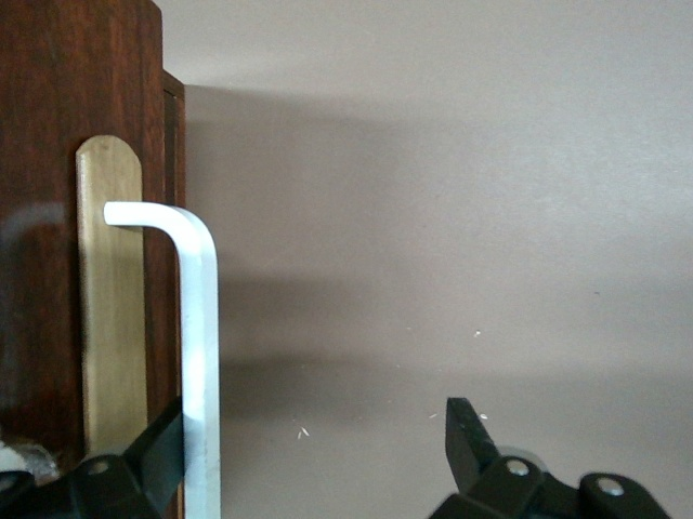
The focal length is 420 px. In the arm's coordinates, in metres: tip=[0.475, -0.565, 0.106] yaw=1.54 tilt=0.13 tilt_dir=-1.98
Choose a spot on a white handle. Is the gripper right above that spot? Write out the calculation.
White handle: at (193, 242)
Spot straight below the gripper: (355, 350)
Gap right in the image ≈ -0.031 m
Gap up in the image ≈ 0.071 m
Image right, in the arm's axes = (cos(yaw), sin(yaw)) = (cos(1.54), sin(1.54)) = (0.031, 1.000)
Image up, in the arm's axes = (-sin(yaw), cos(yaw)) = (-1.000, 0.031)
Move = gap right × image right + gap up × image up = -0.031 × (0.031, 1.000) + 0.071 × (-1.000, 0.031) = (-0.072, -0.029) m
Target = tip + move = (0.475, -0.565) + (-0.072, -0.029) = (0.403, -0.594) m
Distance to move = √((-0.072)² + (-0.029)²) = 0.078 m
Lined up (within 0.02 m)? 0.078 ≥ 0.02, so no
